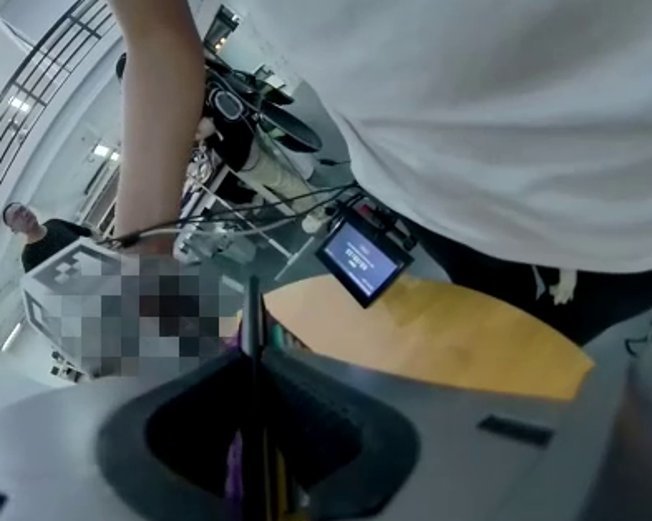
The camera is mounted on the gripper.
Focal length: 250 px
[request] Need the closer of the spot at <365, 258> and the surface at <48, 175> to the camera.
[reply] spot at <365, 258>
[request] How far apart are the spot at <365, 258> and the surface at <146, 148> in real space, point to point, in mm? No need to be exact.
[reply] 324
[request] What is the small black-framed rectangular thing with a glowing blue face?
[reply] It is a small display screen.
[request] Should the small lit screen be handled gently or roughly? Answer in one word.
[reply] Gently
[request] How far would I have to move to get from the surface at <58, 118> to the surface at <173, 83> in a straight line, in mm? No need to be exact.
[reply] 3677
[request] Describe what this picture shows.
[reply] A tilted view of an indoor workspace shows a person in a white shirt reaching an arm down, with a small lit screen, cables, a yellow-brown board and other people in the background.
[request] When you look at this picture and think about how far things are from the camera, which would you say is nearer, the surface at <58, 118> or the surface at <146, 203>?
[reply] surface at <146, 203>
